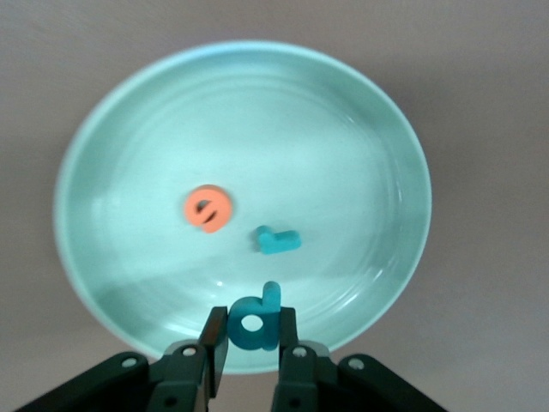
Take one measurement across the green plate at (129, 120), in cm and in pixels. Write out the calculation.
True size: about 19.1 cm
Opposite edges: (55, 204), (431, 191)
Apparent size = sqrt((431 - 55)^2 + (204 - 191)^2) = 376 px
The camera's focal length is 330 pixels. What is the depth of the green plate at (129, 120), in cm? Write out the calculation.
Depth = focal length * true size / apparent size = 330 * 19.1 / 376 = 16.8 cm
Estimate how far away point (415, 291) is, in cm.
24.8
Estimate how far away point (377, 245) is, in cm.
21.2
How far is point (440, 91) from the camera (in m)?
0.188
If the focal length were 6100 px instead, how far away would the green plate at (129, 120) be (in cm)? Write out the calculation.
Depth = focal length * true size / apparent size = 6100 * 19.1 / 376 = 309.9 cm
